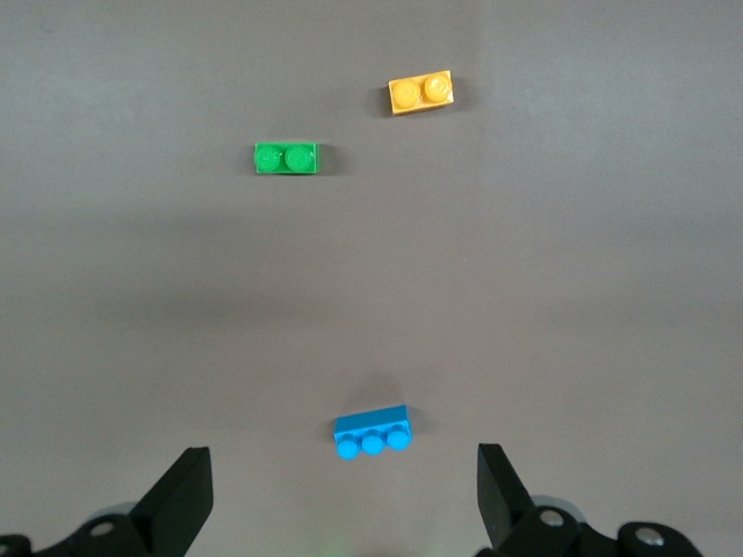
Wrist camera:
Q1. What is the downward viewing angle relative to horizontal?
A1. 74 deg.

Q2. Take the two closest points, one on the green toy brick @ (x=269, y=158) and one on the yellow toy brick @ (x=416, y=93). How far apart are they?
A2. 86 mm.

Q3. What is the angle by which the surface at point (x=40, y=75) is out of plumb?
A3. 90 deg.

